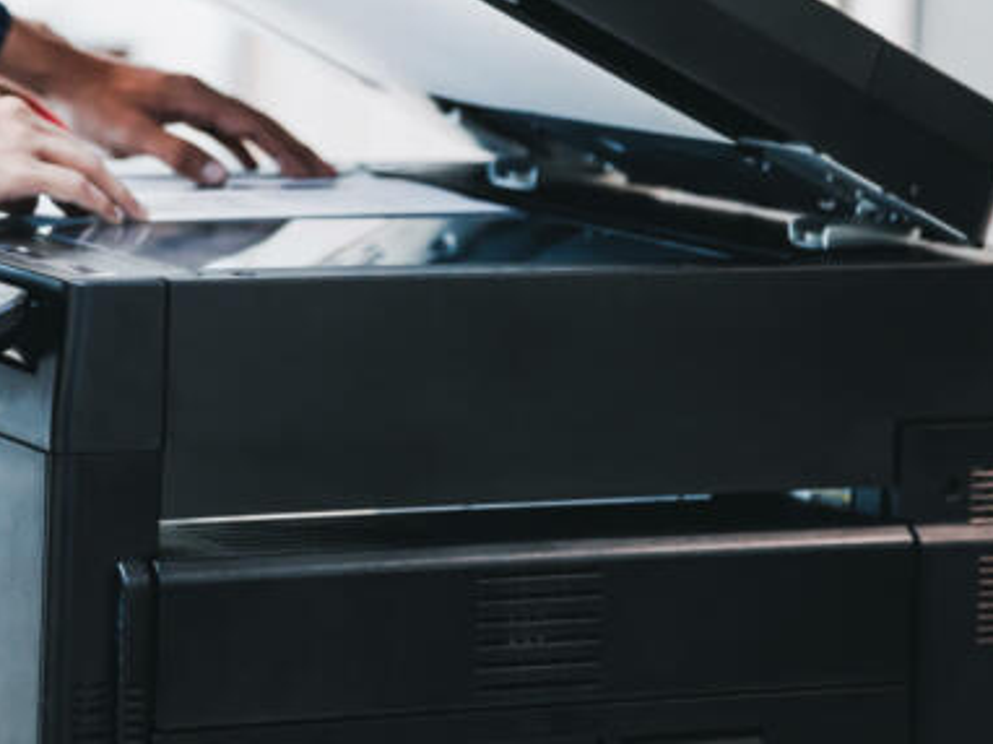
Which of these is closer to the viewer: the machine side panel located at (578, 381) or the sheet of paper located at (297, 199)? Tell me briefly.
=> The machine side panel is the nearer one.
